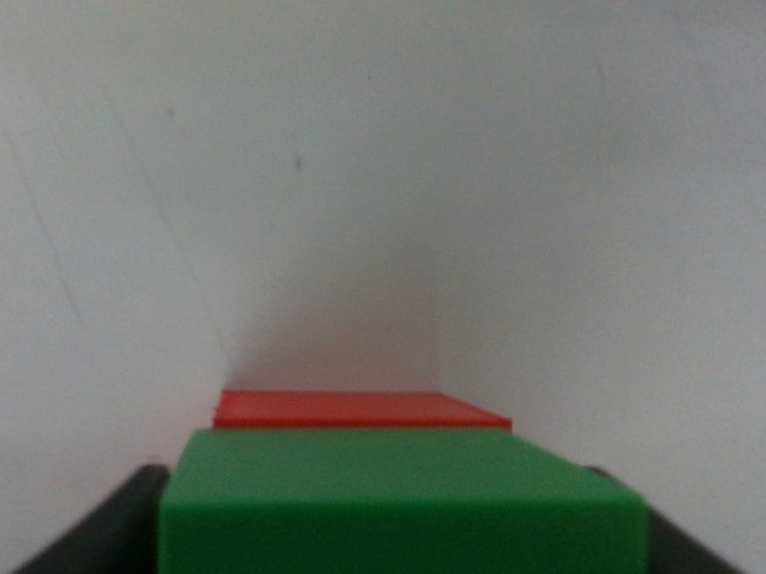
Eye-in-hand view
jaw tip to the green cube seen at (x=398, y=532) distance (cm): 3.5
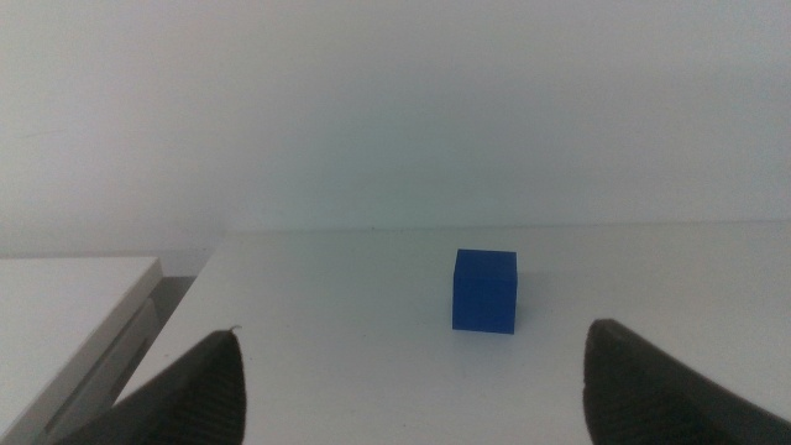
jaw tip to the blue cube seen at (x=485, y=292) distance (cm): 33.7
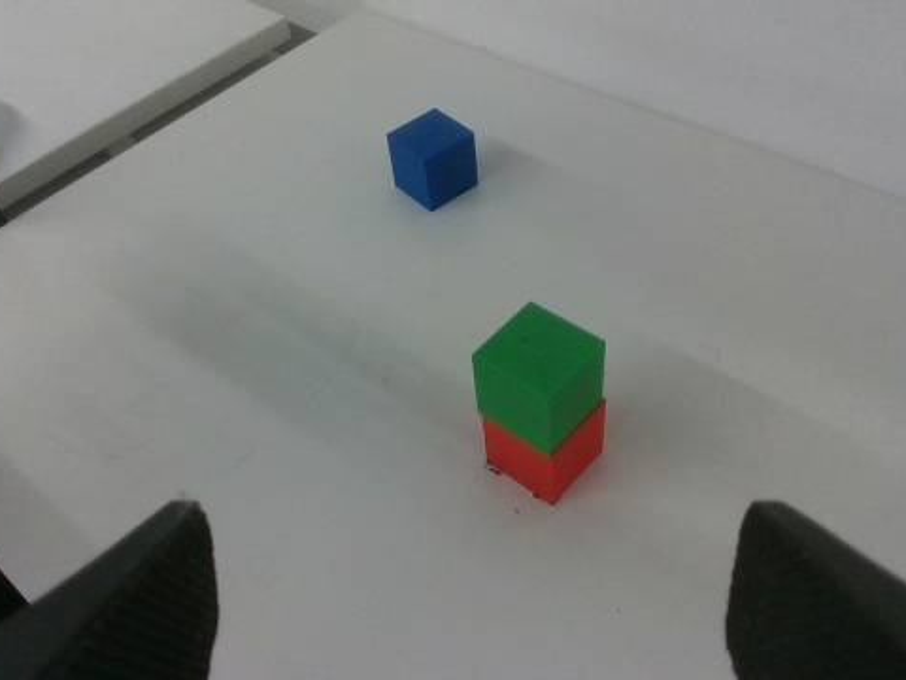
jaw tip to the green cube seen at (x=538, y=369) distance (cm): 31.8
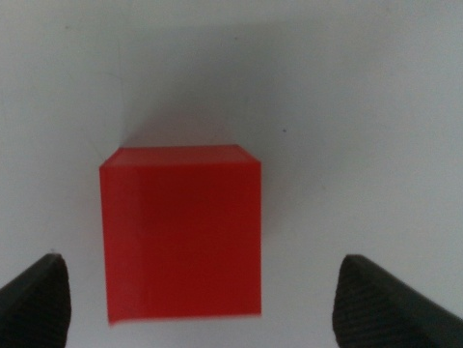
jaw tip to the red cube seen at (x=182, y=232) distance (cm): 2.0
